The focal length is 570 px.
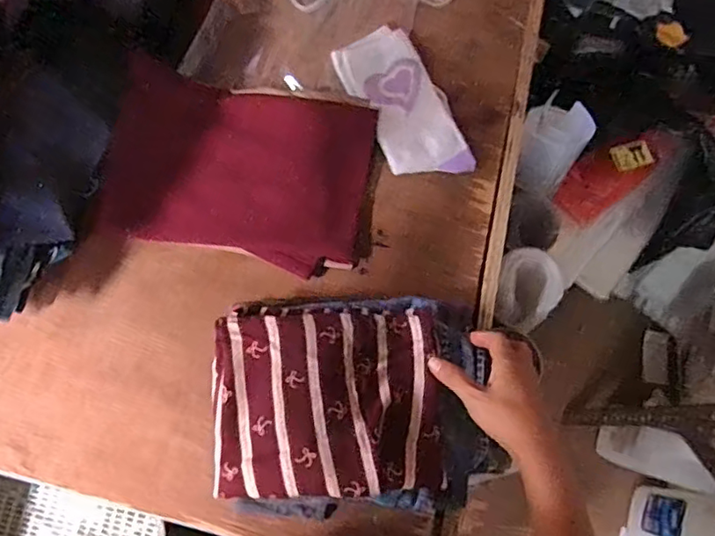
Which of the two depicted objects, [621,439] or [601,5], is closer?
[601,5]

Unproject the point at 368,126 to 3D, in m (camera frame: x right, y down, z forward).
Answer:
(0.013, -0.160, 0.640)

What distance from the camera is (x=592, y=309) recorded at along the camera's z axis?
1.311 m

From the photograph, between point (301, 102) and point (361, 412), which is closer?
point (361, 412)

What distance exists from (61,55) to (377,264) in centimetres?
39.6

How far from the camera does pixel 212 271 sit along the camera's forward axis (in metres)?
0.613

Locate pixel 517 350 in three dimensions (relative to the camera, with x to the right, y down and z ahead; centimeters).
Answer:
(14.2, 7.3, 50.6)

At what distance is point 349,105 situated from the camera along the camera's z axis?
65.2cm

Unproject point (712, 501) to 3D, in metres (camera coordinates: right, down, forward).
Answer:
(0.621, 0.408, 1.005)

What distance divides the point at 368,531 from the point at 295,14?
0.592m

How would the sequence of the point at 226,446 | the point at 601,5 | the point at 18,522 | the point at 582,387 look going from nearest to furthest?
the point at 226,446
the point at 601,5
the point at 18,522
the point at 582,387

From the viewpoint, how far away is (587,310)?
4.310 ft

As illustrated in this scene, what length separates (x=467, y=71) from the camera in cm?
68.7

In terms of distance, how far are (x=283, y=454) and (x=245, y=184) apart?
0.304 metres

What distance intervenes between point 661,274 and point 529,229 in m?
0.863

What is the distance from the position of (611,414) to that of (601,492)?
174 millimetres

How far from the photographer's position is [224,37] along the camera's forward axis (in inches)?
26.65

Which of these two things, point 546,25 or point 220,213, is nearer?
point 220,213

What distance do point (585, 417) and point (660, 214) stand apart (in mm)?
496

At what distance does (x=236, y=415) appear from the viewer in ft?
1.678

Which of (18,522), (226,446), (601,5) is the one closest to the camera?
(226,446)

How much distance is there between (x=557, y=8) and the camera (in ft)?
3.344

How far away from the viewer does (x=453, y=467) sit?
1.762 feet
